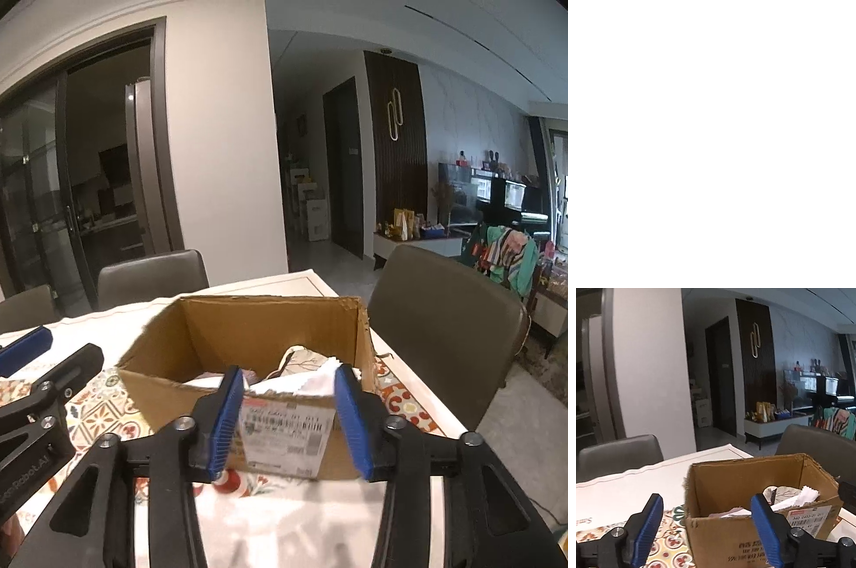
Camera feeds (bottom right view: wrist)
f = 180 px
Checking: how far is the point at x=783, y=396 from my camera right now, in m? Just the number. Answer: 2.967
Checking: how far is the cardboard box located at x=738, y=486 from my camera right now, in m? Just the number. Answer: 0.341
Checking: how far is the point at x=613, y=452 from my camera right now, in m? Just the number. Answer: 0.642
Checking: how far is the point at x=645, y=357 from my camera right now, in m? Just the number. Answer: 1.292
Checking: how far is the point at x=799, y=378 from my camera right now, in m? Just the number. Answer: 3.027
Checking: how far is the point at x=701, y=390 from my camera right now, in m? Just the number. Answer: 3.916
